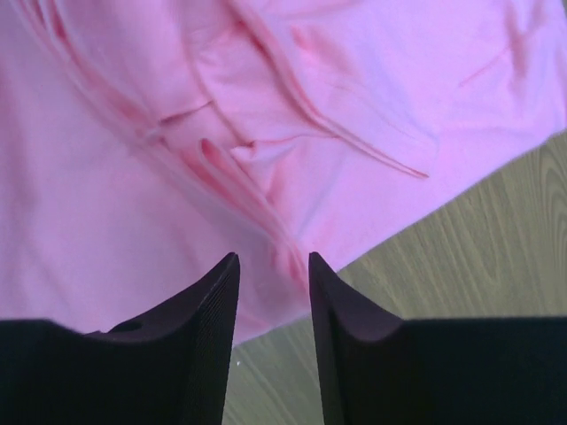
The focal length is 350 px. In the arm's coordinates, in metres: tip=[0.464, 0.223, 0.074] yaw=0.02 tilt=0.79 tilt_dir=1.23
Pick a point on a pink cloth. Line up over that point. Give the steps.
Pink cloth: at (178, 133)
Spot straight below the gripper: (250, 240)
Offset right in the picture ≈ -0.033 m
Offset up in the picture ≈ 0.057 m
Picture right, in the arm's axes = (cos(yaw), sin(yaw)) = (cos(0.02), sin(0.02)) = (1.000, 0.020)
Picture up, in the arm's axes = (-sin(yaw), cos(yaw)) = (-0.020, 1.000)
Move = offset right · picture right + offset up · picture up = -0.033 · (1.000, 0.020) + 0.057 · (-0.020, 1.000) = (-0.034, 0.056) m
New position = tip + move = (0.464, 0.223) + (-0.034, 0.056) = (0.430, 0.279) m
Length of the move = √((-0.034)² + 0.056²) = 0.066 m
Lined up already (within 0.02 m)? 0.066 ≥ 0.02, so no
